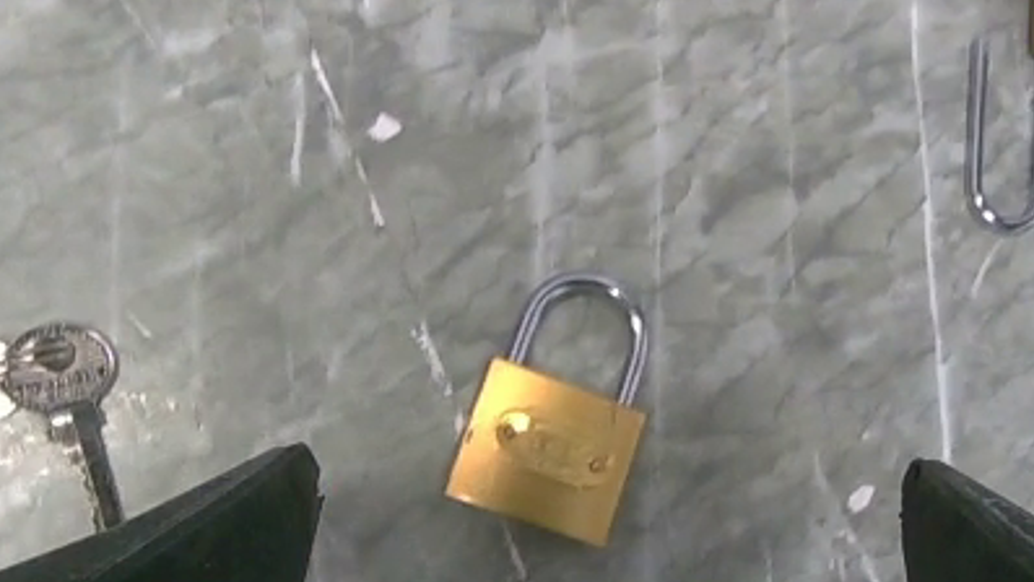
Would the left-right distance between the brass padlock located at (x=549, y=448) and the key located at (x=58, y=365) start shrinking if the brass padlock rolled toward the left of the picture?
yes

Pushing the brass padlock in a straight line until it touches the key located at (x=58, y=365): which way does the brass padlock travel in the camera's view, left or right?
left

